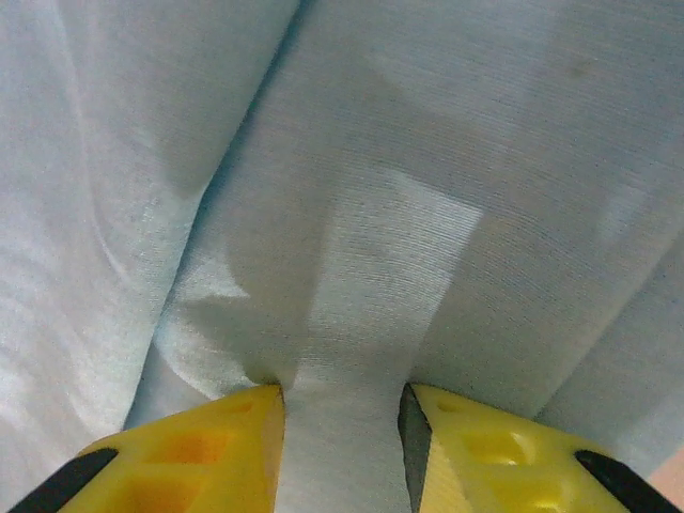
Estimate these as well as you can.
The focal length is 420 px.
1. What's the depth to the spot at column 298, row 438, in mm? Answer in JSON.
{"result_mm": 103}
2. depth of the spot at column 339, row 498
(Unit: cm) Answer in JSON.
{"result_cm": 10.8}
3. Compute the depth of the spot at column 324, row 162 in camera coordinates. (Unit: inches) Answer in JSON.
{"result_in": 3.1}
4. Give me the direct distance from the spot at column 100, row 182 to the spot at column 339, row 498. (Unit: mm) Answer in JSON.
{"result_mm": 95}
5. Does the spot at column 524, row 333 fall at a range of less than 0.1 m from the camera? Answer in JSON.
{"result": true}
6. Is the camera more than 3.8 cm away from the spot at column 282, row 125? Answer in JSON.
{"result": true}
